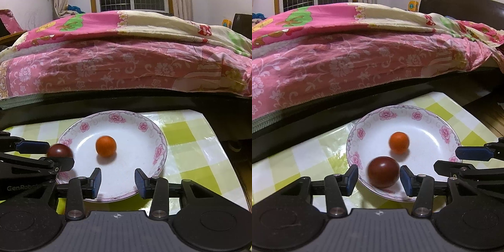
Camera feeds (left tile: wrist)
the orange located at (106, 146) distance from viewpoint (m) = 0.221
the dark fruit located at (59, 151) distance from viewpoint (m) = 0.176
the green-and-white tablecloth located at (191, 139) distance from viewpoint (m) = 0.251
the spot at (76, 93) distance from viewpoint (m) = 0.312
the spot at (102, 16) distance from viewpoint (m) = 0.303
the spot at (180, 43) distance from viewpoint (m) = 0.276
